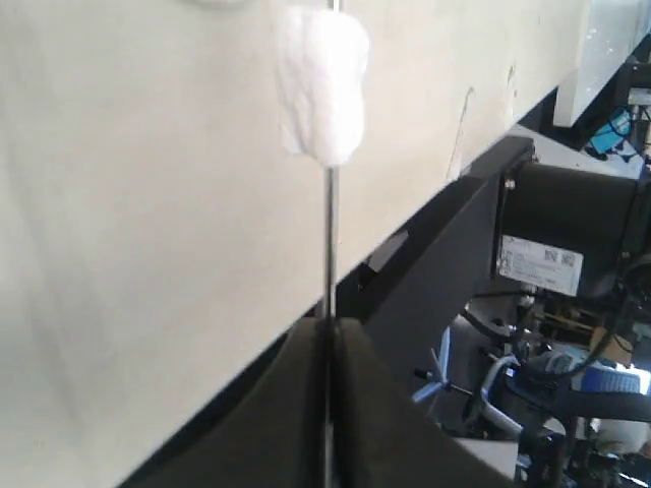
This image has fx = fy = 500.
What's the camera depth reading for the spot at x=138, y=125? 142 mm
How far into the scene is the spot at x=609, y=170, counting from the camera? 1461 mm
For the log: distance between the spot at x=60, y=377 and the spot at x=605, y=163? 1602 mm
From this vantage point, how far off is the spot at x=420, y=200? 324 mm
